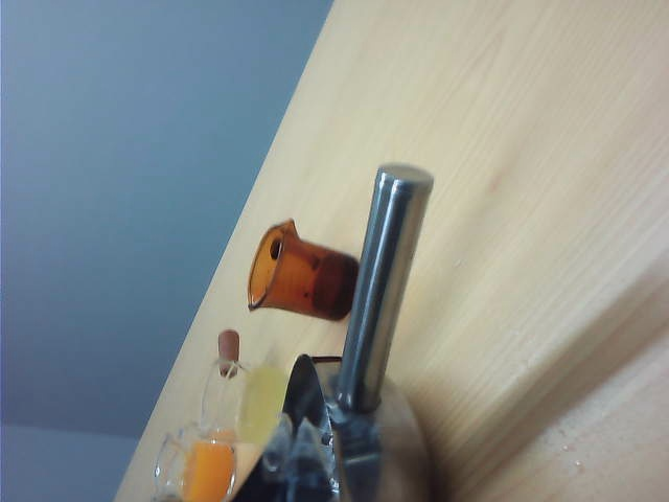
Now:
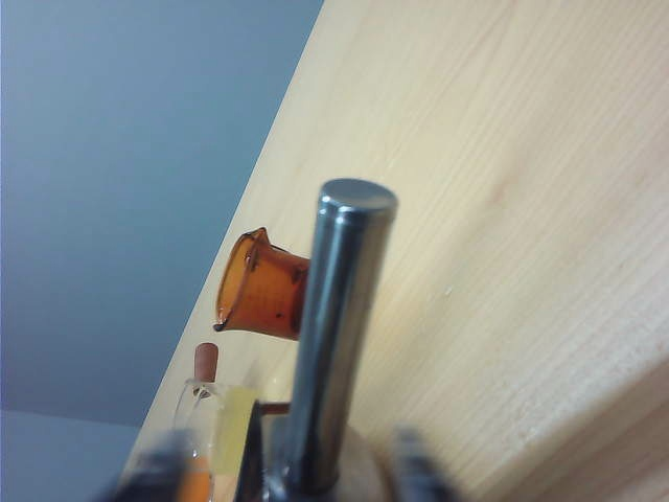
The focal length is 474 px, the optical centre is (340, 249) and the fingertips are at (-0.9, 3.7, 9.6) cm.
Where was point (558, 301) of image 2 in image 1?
[548, 258]
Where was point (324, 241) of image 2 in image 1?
[381, 208]
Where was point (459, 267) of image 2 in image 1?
[466, 242]
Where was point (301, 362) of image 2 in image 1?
[357, 303]
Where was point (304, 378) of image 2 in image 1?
[360, 316]
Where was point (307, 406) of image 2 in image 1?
[363, 338]
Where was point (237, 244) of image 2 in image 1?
[265, 235]
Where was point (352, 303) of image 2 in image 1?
[401, 253]
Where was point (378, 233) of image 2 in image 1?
[420, 202]
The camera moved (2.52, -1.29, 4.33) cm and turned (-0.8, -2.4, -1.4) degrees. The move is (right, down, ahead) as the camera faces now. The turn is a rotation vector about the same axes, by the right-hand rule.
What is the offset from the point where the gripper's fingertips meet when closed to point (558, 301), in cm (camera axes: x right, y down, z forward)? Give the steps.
Same point in image 1: (548, 258)
Lens distortion: small
With the camera's turn undone = (548, 258) rotated by (0.8, 2.4, 1.4) degrees = (572, 257)
Parallax in y = 257 - 301 = -44 px
Pixels from centre = 257 - 249 = 8 px
Depth = (focal length · move down - pixels from centre · move ahead) / parallax = (474 · (-1.29) - 8 · 4.33) / (-44) = (-611.46 - 34.64) / (-44) = -646.1 / (-44) = 14.7 cm
Right of the camera = (x - centre x) · depth / focal length = (558 - 340) · 14.7 / 474 = 6.8 cm
Down from the camera = (y - centre y) · depth / focal length = (301 - 249) · 14.7 / 474 = 1.6 cm
Offset = (right, down, depth) - fingertips = (6.8, 1.6, 14.7) - (-0.9, 3.7, 9.6) = (7.7, -2.1, 5.1) cm
If I closed now, would that point be between the fingertips? no
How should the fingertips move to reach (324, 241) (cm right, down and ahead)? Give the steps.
Same point in image 1: (381, 208)
Lens distortion: small
With the camera's turn undone = (381, 208) rotated by (0.8, 2.4, 1.4) degrees = (402, 202)
Parallax in x = 402 - 324 = 78 px
Pixels from centre = 402 - 340 = 62 px
Depth = (focal length · move right - pixels from centre · move ahead) / parallax = (474 · 2.52 - 62 · 4.33) / 78 = (1194.48 - 268.46) / 78 = 926.02 / 78 = 11.9 cm
Right of the camera = (x - centre x) · depth / focal length = (324 - 340) · 11.9 / 474 = -0.4 cm
Down from the camera = (y - centre y) · depth / focal length = (241 - 249) · 11.9 / 474 = -0.2 cm
Offset = (right, down, depth) - fingertips = (-0.4, -0.2, 11.9) - (-0.9, 3.7, 9.6) = (0.5, -3.9, 2.3) cm
If I closed now, would that point be between the fingertips? no
